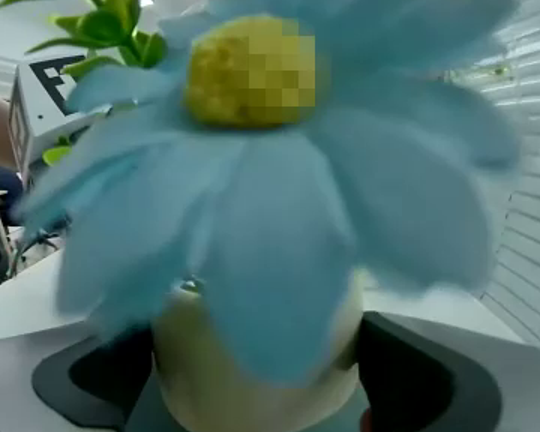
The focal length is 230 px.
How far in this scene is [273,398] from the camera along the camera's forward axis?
7.0 centimetres

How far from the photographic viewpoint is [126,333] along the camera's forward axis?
0.07 meters

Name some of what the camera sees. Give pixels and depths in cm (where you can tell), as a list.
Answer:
- pale blue flower [272,165]
- pot [227,390]: 7.0 cm

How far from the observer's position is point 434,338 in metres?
0.07

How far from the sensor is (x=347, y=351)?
8.6cm

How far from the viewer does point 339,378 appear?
85 millimetres
